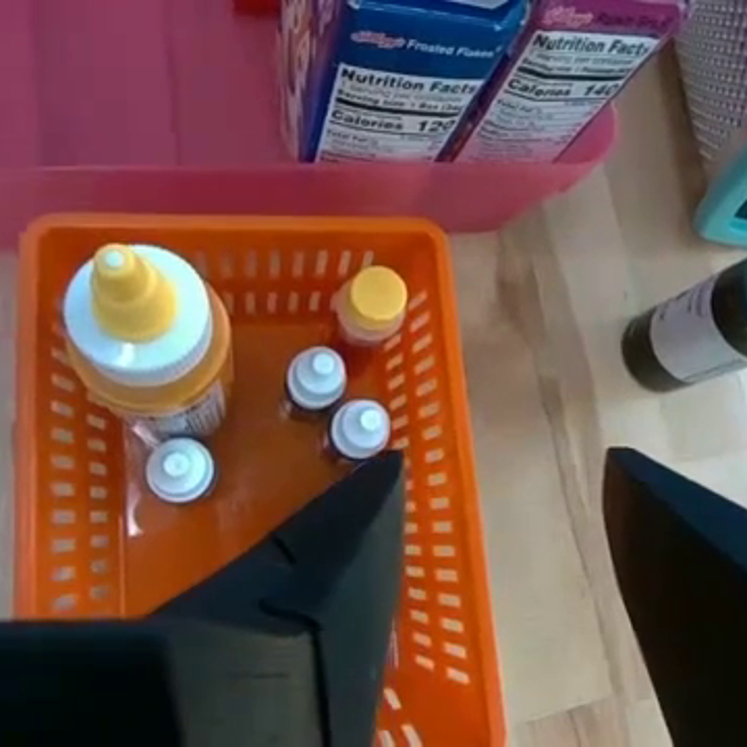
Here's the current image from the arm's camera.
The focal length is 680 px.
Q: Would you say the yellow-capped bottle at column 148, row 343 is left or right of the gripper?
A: left
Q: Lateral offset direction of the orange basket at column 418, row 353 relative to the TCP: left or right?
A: left
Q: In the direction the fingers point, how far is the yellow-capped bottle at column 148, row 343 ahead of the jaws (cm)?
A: 2.9 centimeters
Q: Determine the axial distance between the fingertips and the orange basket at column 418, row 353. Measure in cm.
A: 10.3 centimeters
